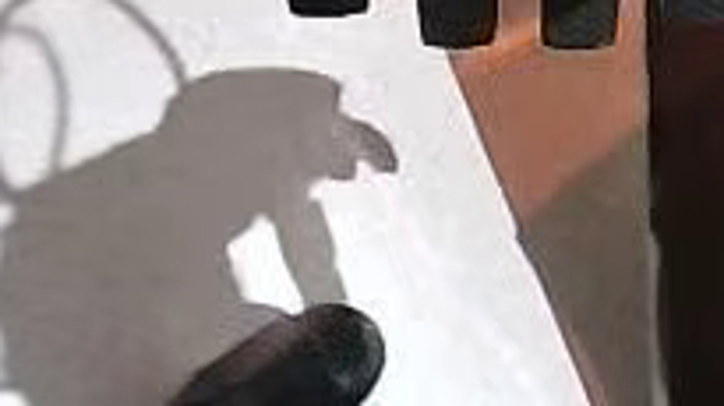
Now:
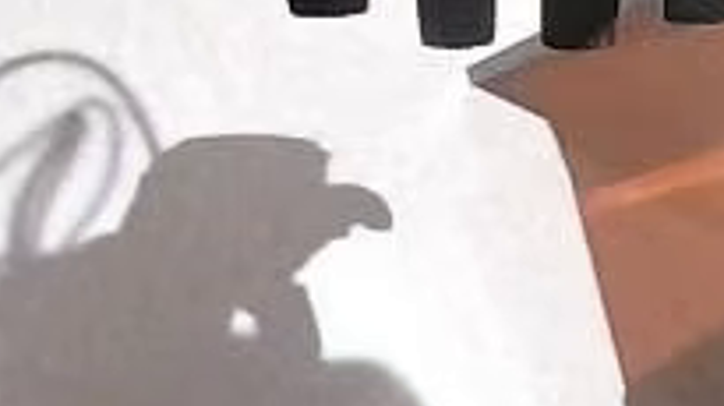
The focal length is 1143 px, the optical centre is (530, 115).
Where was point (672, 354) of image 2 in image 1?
[555, 185]
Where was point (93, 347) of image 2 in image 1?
[6, 265]
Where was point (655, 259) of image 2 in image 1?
[525, 102]
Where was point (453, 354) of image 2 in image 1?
[348, 218]
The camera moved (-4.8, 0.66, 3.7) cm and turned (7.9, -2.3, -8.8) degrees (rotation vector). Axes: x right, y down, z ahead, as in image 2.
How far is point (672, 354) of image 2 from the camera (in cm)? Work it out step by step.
Match in image 1: (555, 185)
Lens distortion: small
With the camera's turn undone = (555, 185) rotated by (-7.9, 2.3, 8.8) degrees = (578, 352)
Disparity in x = 578 - 672 = -94 px
Pixels from centre = 578 - 530 = 48 px
Depth = (focal length * move right - pixels from centre * move ahead) / disparity = (1143 * (-4.8) - 48 * 3.7) / (-94) = (-5486.4 - 177.6) / (-94) = -5664 / (-94) = 60.3 cm
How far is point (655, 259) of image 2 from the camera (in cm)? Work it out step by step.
Match in image 1: (525, 102)
Lens distortion: small
With the camera's turn undone = (525, 102) rotated by (-7.9, 2.3, 8.8) degrees = (561, 263)
Disparity in x = 561 - 655 = -94 px
Pixels from centre = 561 - 530 = 31 px
Depth = (focal length * move right - pixels from centre * move ahead) / disparity = (1143 * (-4.8) - 31 * 3.7) / (-94) = (-5486.4 - 114.7) / (-94) = -5601.1 / (-94) = 59.6 cm
